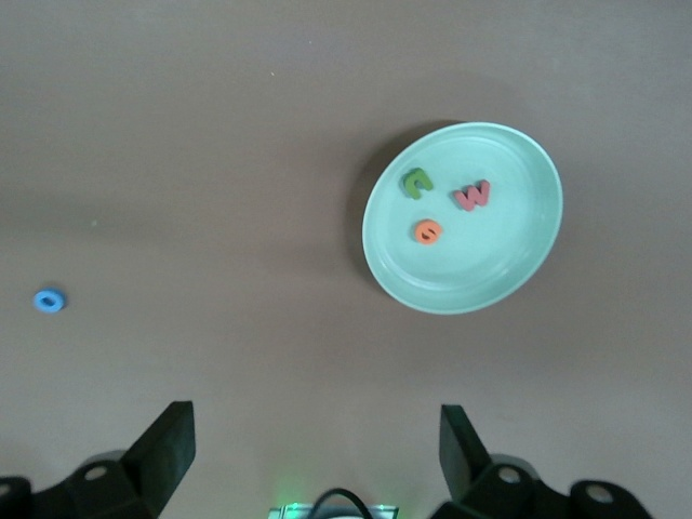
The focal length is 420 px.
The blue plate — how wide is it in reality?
~198 mm

